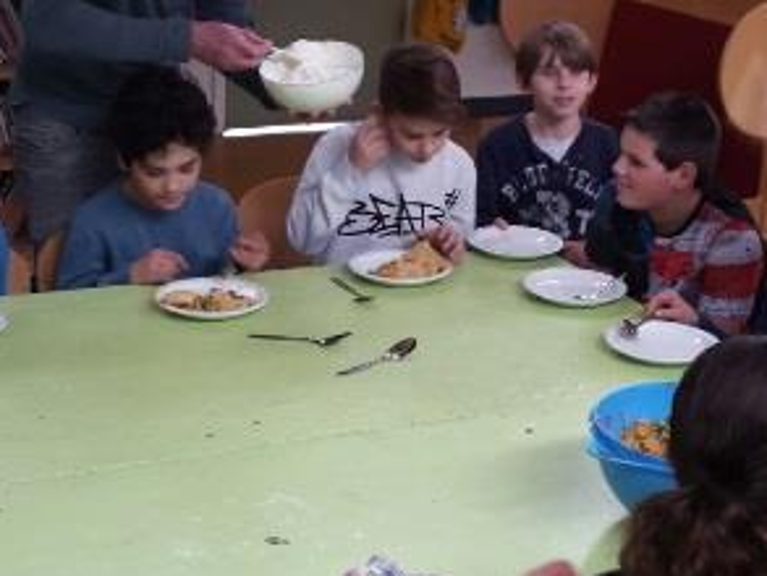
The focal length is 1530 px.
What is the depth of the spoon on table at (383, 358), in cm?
228.6
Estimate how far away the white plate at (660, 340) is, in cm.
230.7
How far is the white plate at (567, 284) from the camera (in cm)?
258.8
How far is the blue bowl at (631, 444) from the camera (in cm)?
176.0
